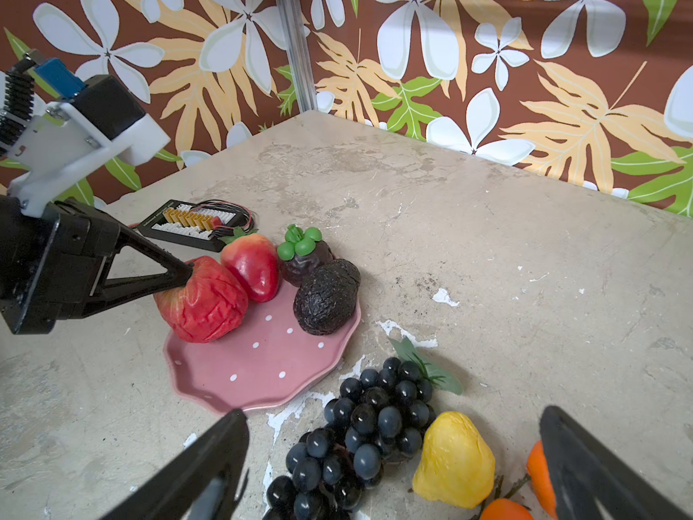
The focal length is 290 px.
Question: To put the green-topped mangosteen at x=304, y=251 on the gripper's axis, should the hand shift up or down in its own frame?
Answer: Down

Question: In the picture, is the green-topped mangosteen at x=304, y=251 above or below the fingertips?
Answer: Above

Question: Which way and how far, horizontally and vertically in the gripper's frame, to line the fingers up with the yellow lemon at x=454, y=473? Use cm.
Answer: 4.1 centimetres to the right; 11.4 centimetres down

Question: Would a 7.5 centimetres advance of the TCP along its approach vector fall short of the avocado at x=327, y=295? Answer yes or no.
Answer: Yes

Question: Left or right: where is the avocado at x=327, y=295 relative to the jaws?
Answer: Left

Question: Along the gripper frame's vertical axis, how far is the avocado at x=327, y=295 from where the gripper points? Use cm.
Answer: 6.1 centimetres down

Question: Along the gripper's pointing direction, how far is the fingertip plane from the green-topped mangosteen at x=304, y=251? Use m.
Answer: 0.214 metres

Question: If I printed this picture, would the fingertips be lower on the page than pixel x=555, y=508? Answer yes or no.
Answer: No

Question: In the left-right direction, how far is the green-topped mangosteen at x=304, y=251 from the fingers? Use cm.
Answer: 9.3 centimetres to the left

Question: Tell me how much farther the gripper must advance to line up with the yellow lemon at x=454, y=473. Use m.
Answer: 0.050 metres

